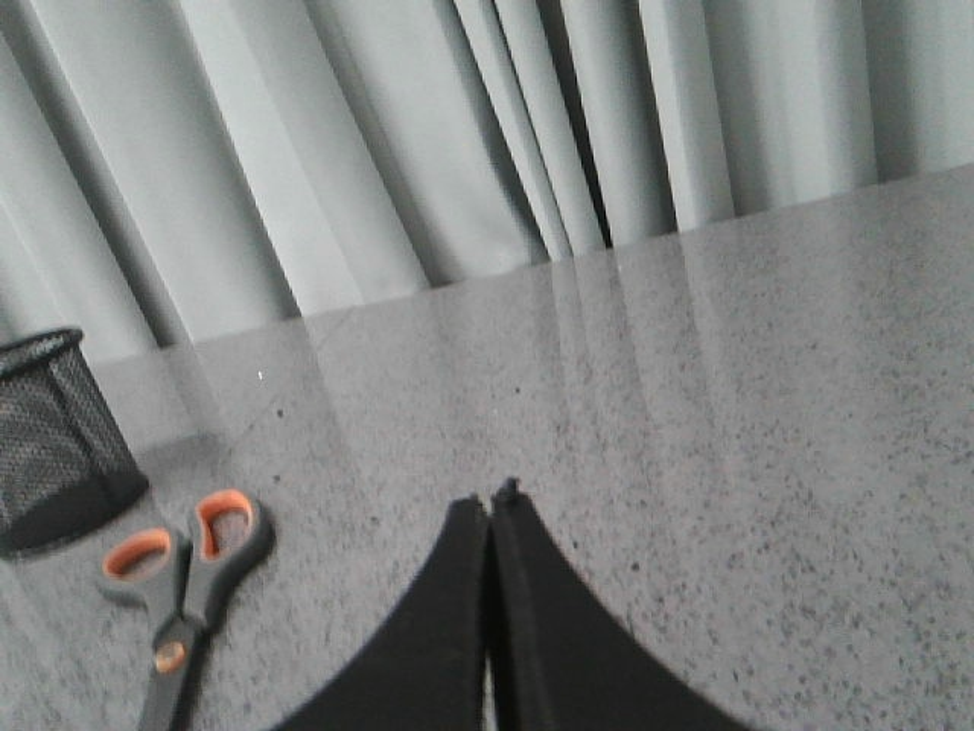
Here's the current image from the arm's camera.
<question>pointing at the scissors @ [154, 570]: required horizontal and vertical move</question>
<answer>left by 14.7 centimeters; down by 13.7 centimeters</answer>
<question>What's the remaining forward stroke to the scissors @ [154, 570]?</question>
<answer>about 18.0 centimeters</answer>
